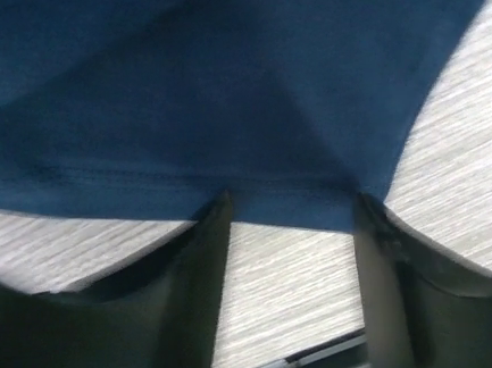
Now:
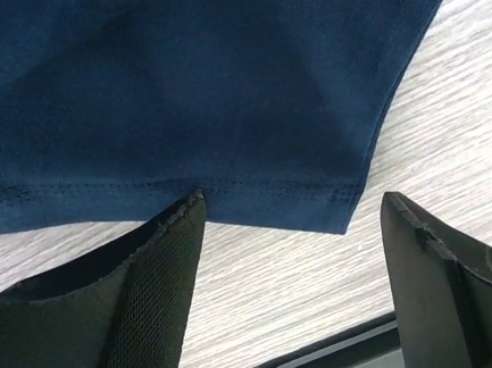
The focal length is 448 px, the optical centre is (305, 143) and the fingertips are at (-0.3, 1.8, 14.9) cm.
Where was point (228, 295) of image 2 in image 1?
[264, 287]
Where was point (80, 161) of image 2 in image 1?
[112, 147]
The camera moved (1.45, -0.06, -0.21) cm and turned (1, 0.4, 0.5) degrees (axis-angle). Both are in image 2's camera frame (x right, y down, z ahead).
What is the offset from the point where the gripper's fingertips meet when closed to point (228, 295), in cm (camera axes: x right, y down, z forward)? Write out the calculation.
In image 1: (264, 287)
Lens distortion: small
With the camera's turn undone = (264, 287) rotated by (-1, -0.4, -0.5) degrees = (262, 296)
Disparity in x = 262 - 228 = 34 px
Pixels from centre = 262 - 305 = -43 px
Depth = (focal length × move right - pixels from centre × move ahead) / disparity = (448 × 1.45 - (-43) × (-0.21)) / 34 = (649.6 - 9.03) / 34 = 640.57 / 34 = 18.8 cm
Right of the camera = (x - centre x) × depth / focal length = (228 - 305) × 18.8 / 448 = -3.2 cm
Down from the camera = (y - centre y) × depth / focal length = (295 - 143) × 18.8 / 448 = 6.4 cm
Offset = (right, down, depth) - fingertips = (-3.2, 6.4, 18.8) - (-0.3, 1.8, 14.9) = (-2.9, 4.6, 3.9) cm
Would closing now pinch that exact spot? no
